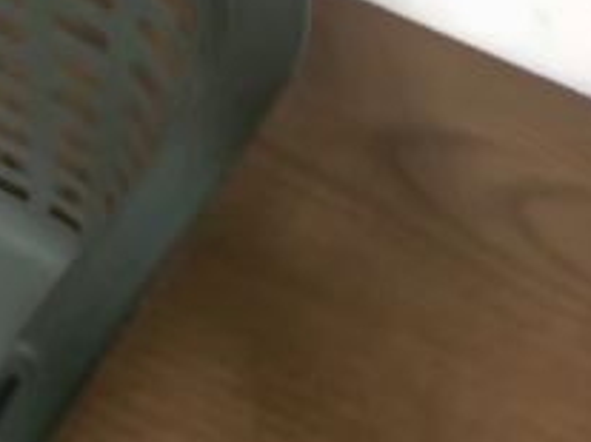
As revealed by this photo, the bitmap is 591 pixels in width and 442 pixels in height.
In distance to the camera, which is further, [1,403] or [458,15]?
[458,15]

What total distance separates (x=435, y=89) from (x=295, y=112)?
0.095m

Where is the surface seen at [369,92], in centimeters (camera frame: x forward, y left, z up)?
(58.1, -4.8, 8.0)

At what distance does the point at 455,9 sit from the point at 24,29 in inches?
12.26

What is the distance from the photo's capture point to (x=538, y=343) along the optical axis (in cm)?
52.5

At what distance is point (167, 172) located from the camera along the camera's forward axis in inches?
9.73

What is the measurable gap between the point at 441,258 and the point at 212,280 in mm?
133

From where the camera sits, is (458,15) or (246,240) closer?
(246,240)

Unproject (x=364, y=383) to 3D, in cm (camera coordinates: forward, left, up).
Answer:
(49.7, -3.8, -8.7)

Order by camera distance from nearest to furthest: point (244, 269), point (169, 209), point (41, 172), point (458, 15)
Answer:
point (169, 209) < point (41, 172) < point (244, 269) < point (458, 15)

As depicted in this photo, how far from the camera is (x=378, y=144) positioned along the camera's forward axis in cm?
56.5

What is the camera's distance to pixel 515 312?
53.2 cm

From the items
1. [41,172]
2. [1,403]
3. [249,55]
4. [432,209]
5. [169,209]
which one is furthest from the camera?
[432,209]

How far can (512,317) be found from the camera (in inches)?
20.85

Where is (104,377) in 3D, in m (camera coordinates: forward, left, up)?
(0.475, 0.094, -0.079)

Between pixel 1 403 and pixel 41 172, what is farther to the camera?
pixel 41 172

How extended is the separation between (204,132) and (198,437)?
254mm

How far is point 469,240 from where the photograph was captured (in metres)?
0.547

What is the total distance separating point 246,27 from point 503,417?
1.030 ft

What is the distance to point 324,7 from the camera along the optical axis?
605 millimetres

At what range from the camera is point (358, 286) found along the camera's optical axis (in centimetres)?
52.1

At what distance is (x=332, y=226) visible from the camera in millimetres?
536

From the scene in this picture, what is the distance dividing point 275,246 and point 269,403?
0.293ft
